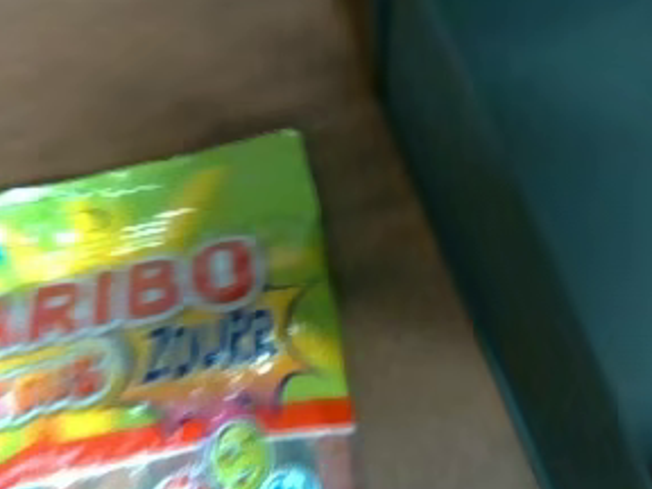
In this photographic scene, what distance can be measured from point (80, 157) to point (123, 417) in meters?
0.087

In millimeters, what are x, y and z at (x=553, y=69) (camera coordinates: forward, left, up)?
(226, -69, 53)

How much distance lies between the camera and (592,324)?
20.8 cm

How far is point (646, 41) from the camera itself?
0.226 metres

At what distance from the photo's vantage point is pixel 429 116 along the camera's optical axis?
180mm

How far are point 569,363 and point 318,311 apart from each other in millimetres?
78

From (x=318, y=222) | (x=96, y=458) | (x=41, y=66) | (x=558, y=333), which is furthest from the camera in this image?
(x=41, y=66)

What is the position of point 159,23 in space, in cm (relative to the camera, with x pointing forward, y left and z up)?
(24.0, 5.3, 7.0)

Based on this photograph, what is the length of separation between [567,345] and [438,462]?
0.077 m

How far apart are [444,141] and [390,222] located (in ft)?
0.164

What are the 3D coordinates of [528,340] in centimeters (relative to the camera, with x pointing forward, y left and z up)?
(16.8, -4.7, -2.2)

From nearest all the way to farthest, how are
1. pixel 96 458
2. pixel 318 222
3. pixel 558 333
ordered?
pixel 558 333, pixel 96 458, pixel 318 222

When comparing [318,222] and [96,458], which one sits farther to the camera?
[318,222]

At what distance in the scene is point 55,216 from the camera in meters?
0.215

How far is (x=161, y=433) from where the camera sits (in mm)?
191

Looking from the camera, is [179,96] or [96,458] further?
[179,96]

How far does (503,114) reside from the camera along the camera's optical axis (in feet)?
0.735

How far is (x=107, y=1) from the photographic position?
24.3 cm

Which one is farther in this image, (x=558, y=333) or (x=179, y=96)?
(x=179, y=96)

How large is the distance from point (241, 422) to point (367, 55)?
11.8 centimetres

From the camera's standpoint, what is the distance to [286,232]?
8.36 inches

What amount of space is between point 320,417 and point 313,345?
20 millimetres

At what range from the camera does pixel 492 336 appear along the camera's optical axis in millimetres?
200
